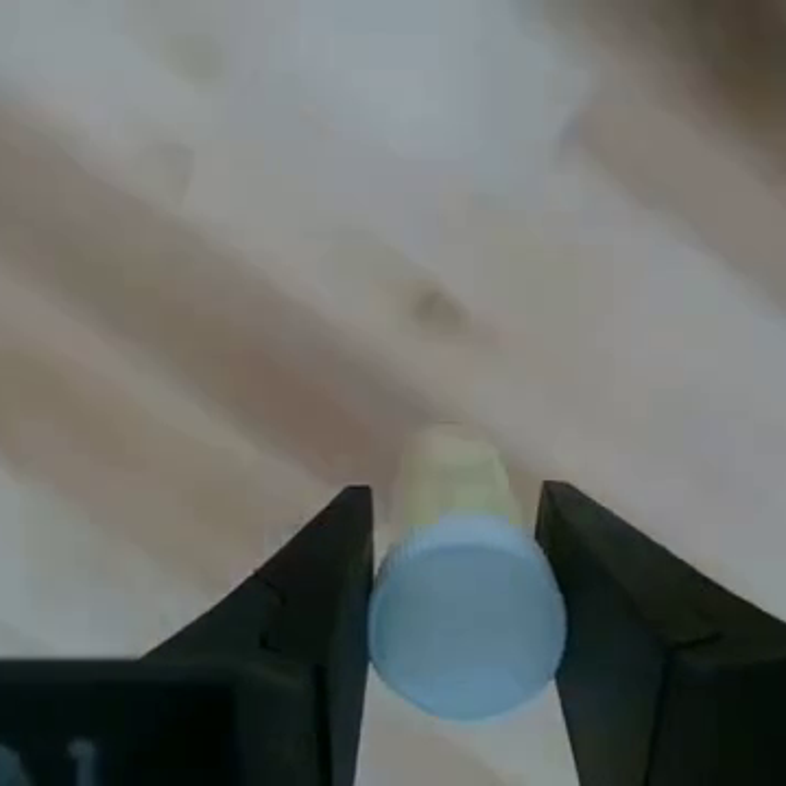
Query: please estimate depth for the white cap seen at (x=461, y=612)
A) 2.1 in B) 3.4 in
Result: B
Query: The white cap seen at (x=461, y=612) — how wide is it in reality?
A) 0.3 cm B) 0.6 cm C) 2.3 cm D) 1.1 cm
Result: C
